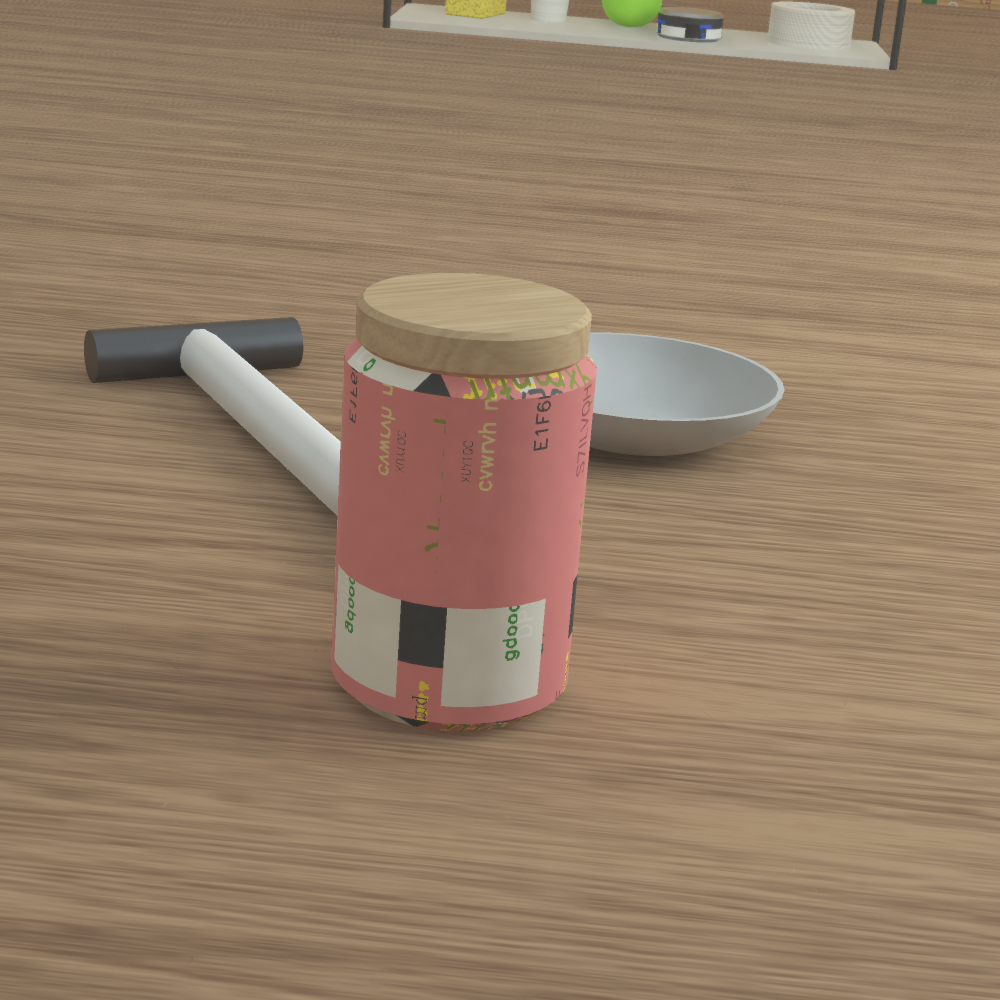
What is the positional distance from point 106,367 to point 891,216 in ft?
2.51

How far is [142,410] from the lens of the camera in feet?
2.97

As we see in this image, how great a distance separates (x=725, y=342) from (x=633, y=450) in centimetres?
24.4

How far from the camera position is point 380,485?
592 mm

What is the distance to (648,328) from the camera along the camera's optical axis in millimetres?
1111

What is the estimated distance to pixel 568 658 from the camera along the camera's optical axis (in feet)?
2.10

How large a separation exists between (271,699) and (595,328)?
51.8 cm

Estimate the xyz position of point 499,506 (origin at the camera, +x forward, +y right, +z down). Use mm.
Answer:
(587, 0, 2)

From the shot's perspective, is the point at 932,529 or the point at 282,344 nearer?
the point at 932,529

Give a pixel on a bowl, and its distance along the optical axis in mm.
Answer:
[674, 393], 961 mm

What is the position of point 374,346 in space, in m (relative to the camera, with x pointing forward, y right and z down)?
(0.585, -0.040, -0.049)

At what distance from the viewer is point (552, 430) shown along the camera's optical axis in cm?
58.6

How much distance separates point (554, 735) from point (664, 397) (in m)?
0.37

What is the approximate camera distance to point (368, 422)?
0.59m

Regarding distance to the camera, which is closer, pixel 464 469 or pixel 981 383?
pixel 464 469

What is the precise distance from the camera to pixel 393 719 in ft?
2.04

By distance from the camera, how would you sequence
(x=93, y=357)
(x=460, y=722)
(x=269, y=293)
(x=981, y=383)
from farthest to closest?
(x=269, y=293), (x=981, y=383), (x=93, y=357), (x=460, y=722)

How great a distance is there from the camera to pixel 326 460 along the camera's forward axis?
79.0 cm
